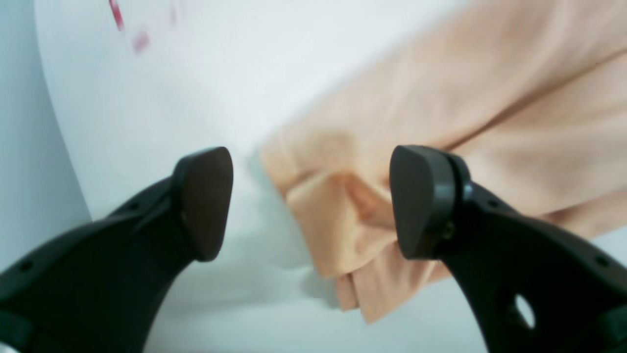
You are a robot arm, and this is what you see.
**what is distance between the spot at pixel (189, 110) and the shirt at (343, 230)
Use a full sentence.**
Between the spot at pixel (189, 110) and the shirt at (343, 230), the distance is 17.0 cm.

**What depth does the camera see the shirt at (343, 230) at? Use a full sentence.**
Measured from the camera, the shirt at (343, 230) is 20.1 cm away.

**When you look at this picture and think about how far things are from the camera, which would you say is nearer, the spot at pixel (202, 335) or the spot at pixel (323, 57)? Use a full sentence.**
When the spot at pixel (202, 335) and the spot at pixel (323, 57) are compared by distance to the camera, the closer is the spot at pixel (323, 57).

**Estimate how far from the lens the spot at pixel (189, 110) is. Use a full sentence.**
The spot at pixel (189, 110) appears at a camera distance of 23.5 cm.

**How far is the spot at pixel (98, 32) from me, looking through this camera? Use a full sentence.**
The distance from the camera to the spot at pixel (98, 32) is 25.0 cm.

